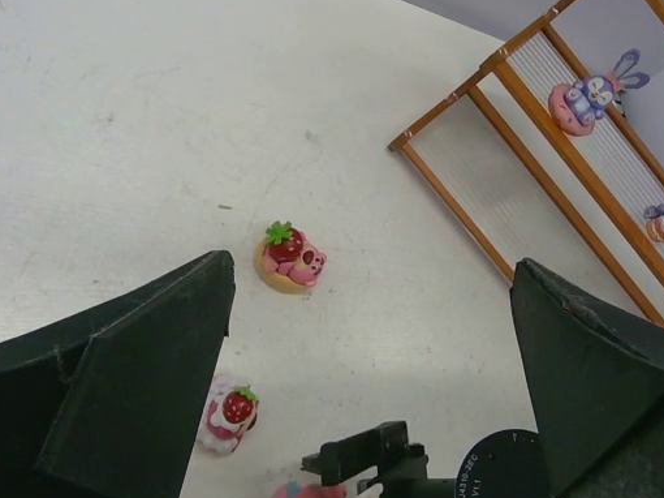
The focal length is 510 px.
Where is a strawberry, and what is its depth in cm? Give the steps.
Location: (284, 241)
Endpoints: (264, 242), (302, 242)
Span in pixels = 302 - 264 = 38 px
Real span ≈ 3.2 cm
Distance from the camera = focal length * real span / span in pixels = 510 * 3.2 / 38 = 42.9 cm
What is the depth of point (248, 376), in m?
0.430
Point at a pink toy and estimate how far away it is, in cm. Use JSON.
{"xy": [229, 413], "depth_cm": 35.1}
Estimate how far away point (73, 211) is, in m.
0.406
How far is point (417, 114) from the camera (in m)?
0.655
